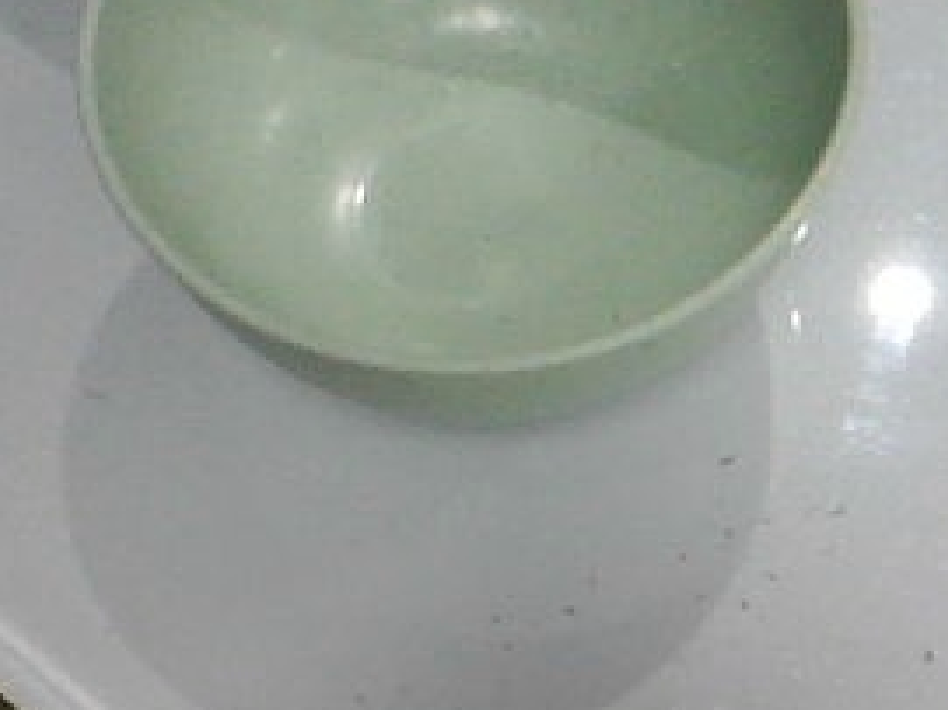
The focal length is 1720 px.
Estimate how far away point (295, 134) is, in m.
0.34
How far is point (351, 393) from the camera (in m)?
0.29
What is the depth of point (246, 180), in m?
0.33
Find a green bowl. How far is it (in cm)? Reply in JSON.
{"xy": [467, 71], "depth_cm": 35.2}
